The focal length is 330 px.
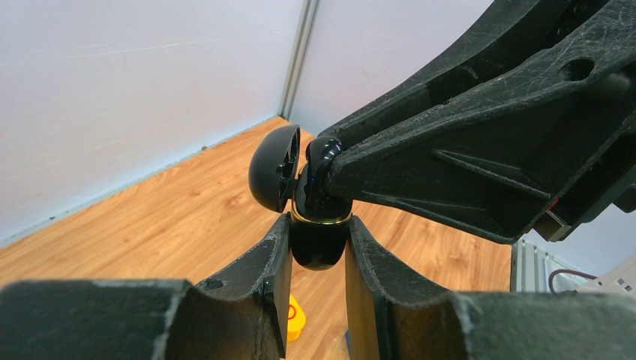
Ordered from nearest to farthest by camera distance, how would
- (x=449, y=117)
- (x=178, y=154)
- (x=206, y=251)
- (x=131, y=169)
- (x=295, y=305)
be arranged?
1. (x=449, y=117)
2. (x=295, y=305)
3. (x=206, y=251)
4. (x=131, y=169)
5. (x=178, y=154)

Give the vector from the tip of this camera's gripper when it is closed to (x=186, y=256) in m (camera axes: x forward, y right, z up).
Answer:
(0.365, -0.217, -0.099)

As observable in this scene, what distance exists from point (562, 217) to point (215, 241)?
20.28 inches

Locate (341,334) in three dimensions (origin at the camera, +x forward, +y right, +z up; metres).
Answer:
(0.488, 0.027, -0.229)

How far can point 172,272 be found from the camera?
48.5 cm

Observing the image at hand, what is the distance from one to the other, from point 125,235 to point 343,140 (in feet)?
1.692

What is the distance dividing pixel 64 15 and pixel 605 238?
106.3cm

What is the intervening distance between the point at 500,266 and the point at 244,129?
2.284ft

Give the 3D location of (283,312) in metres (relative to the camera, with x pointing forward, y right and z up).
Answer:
(0.109, -0.014, -0.044)

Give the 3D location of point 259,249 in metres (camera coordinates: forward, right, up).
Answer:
(0.103, -0.021, -0.021)

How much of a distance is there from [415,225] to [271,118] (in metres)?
0.497

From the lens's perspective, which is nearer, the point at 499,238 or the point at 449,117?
the point at 449,117

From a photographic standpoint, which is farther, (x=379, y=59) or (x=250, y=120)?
(x=250, y=120)

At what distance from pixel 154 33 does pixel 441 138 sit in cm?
54.6

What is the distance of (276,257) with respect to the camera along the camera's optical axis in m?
0.097

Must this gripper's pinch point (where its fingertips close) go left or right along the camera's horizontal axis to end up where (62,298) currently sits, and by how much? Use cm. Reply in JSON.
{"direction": "left", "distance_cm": 2.5}

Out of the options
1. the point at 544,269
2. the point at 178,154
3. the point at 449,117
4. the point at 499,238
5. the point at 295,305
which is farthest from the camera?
the point at 544,269

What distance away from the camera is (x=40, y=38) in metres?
0.383

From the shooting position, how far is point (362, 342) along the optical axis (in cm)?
9.4

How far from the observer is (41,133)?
1.425ft

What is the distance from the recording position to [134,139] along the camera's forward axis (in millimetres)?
570

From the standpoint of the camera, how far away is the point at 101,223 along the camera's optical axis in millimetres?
514

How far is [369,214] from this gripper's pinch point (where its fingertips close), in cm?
58.2

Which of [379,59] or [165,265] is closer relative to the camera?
[165,265]

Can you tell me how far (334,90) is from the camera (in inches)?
35.04

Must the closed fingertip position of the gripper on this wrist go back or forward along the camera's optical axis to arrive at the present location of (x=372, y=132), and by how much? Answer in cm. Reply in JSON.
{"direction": "back", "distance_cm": 2.9}

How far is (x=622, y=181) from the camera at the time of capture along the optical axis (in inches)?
4.32
